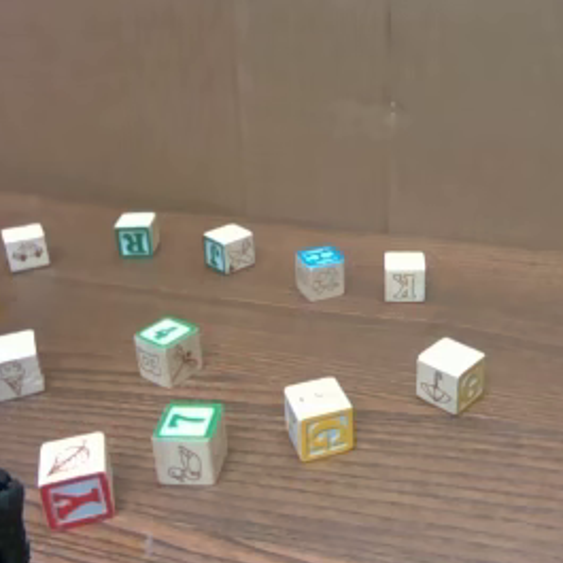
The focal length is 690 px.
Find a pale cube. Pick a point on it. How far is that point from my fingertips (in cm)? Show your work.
Where the fingertips would meet: at (383, 509), depth ≈ 9.5 cm
Pale cube: at (190, 432), depth ≈ 34.4 cm
Ahead = object depth - fingertip depth = 34.4 - 9.5 = 24.9 cm
Right of the fingertips ≈ -9.7 cm
Down from the fingertips ≈ 5.3 cm
Straight-line distance = sqrt(ahead^2 + right^2 + down^2) = sqrt(24.9^2 + (-9.7)^2 + 5.3^2) = 27.2 cm
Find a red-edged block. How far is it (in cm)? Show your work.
Position in the image: (77, 504)
Edges: (68, 439), (83, 523)
Span in pixels = sqrt((83 - 68)^2 + (523 - 439)^2) = 85 px
True span ≈ 4.0 cm
Depth = focal length * true span / span in pixels = 690 * 4.0 / 85 = 32.5 cm
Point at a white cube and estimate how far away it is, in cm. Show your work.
Position in the image: (449, 385)
Edges: (420, 359), (482, 391)
Span in pixels = sqrt((482 - 420)^2 + (391 - 359)^2) = 70 px
True span ≈ 4.2 cm
Depth = focal length * true span / span in pixels = 690 * 4.2 / 70 = 41.4 cm
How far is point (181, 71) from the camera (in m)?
0.646
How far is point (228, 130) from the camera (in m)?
0.657
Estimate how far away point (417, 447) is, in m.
0.379
